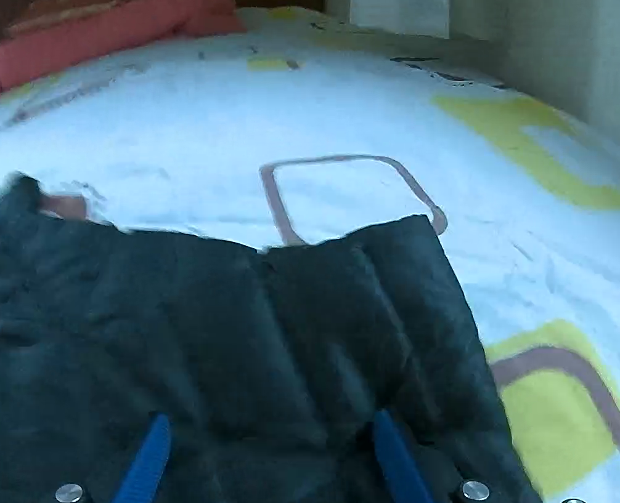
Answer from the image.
Between pixel (140, 483) and pixel (318, 470), the greater distance from the camera belongs to pixel (318, 470).
The real-world distance between pixel (140, 483) and pixel (248, 346) is approximately 0.06 m.
Looking through the camera, pixel (240, 198) is about 0.24 m away.
Of the pair pixel (542, 193) and pixel (528, 362), the one farther out is pixel (542, 193).
Looking at pixel (248, 346) and pixel (146, 451), the camera sits closer to pixel (146, 451).
